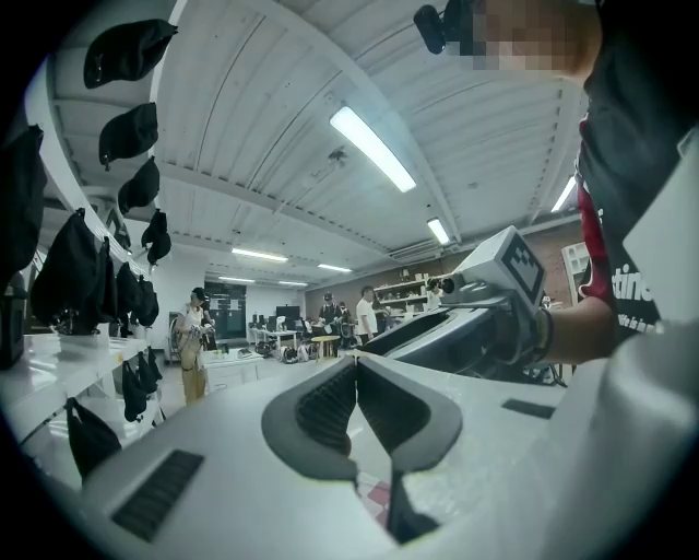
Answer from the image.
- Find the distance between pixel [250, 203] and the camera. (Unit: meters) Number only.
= 1.92
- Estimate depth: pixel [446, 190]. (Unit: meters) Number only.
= 2.23
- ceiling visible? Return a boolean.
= true
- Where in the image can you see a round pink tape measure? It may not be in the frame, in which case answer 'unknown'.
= unknown
